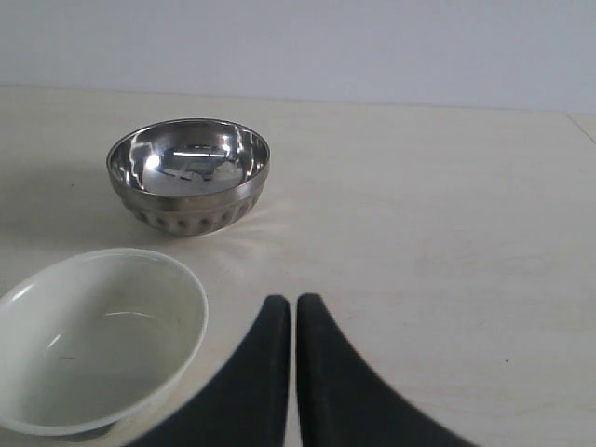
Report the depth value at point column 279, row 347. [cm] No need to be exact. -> 9 cm.
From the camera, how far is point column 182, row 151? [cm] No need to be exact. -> 44 cm.
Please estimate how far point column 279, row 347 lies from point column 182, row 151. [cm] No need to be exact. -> 38 cm.
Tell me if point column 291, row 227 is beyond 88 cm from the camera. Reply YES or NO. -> NO.
